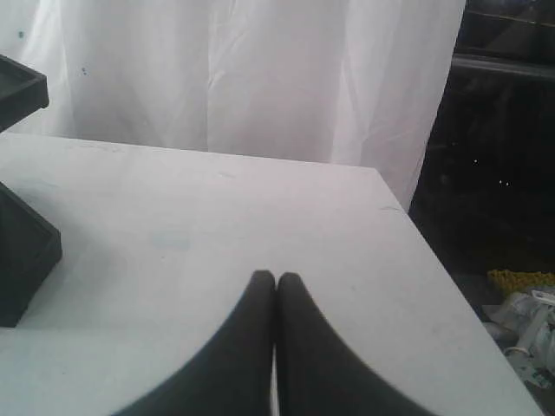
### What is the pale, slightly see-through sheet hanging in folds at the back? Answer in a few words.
A white curtain

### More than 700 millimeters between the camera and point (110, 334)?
no

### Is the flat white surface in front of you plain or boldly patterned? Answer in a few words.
Plain, with no bold pattern

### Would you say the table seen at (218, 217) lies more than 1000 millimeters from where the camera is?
no

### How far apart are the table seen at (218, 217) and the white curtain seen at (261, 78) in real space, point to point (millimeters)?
That's roughly 291 millimeters.

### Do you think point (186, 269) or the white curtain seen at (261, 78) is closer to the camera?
Point (186, 269) is closer.

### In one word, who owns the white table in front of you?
Unknown

